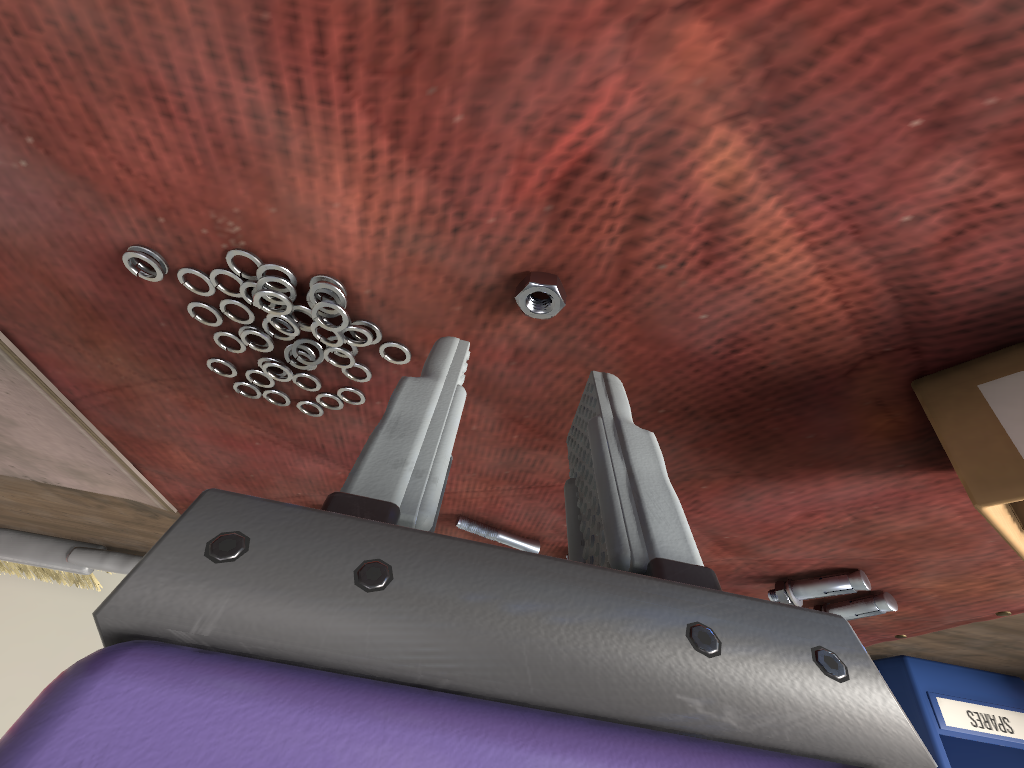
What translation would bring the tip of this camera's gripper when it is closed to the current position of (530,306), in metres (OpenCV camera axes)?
(0.004, -0.032, 0.024)

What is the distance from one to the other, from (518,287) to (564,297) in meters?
0.018

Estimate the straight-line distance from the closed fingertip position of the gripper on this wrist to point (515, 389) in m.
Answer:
0.076

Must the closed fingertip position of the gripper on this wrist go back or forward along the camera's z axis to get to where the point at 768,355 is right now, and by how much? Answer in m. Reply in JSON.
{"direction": "forward", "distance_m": 0.037}

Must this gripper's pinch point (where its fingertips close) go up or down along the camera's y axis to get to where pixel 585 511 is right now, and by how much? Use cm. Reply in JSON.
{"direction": "down", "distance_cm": 3.0}

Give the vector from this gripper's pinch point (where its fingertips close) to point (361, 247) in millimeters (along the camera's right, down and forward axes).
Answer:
(-59, -54, 22)

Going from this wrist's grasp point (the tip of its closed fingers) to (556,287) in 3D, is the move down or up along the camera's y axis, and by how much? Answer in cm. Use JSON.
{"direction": "up", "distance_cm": 3.7}

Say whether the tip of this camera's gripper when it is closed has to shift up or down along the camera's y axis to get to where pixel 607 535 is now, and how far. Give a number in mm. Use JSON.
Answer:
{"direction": "down", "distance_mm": 27}

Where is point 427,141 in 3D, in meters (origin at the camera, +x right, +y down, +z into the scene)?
(-0.026, -0.073, 0.142)

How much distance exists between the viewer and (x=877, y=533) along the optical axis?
29.6 centimetres

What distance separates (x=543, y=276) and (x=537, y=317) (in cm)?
1.7

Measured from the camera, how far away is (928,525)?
0.280 metres

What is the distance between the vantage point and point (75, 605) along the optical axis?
642 mm

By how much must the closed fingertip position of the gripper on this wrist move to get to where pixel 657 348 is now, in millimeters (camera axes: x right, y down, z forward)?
(58, -18, 42)

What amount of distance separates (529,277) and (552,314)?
0.67 inches

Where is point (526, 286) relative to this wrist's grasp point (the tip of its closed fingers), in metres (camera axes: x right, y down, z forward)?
(0.002, -0.038, 0.016)

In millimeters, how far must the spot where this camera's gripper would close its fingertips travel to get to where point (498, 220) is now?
59

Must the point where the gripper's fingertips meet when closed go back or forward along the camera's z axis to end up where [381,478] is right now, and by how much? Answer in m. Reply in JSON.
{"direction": "back", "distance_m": 0.068}

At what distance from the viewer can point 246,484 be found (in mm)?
369

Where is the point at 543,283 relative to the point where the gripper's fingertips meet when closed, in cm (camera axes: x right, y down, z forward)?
(0.8, -3.9, 1.5)
